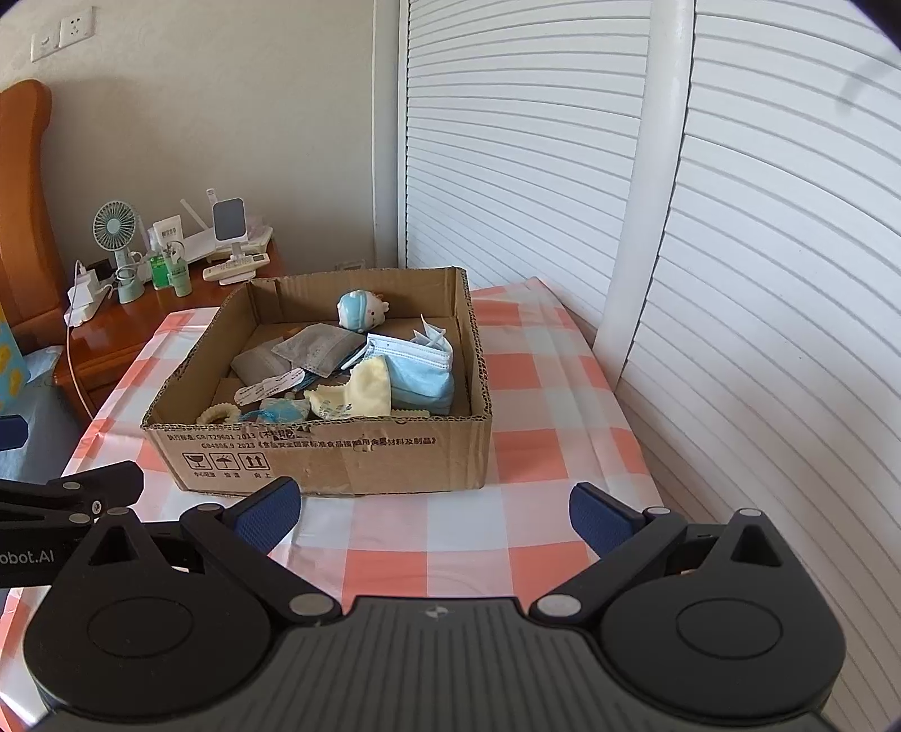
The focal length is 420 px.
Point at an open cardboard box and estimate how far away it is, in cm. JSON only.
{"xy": [338, 456], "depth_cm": 27.2}
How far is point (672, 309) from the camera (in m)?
0.357
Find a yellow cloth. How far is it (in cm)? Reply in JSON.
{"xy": [366, 391], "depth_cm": 33.1}
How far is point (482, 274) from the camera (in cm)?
75.9
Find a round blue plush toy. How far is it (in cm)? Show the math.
Pixel: (360, 308)
Opposite edges: (338, 301), (383, 321)
Size in the image = √((383 − 338)² + (321 − 301)²) = 49 px
Physical size ≈ 5.3 cm
Distance = focal length × physical size / size in the image = 420 × 5.3 / 49 = 45.4 cm
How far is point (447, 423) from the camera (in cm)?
25.8
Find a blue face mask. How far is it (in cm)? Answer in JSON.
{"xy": [416, 372], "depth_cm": 34.1}
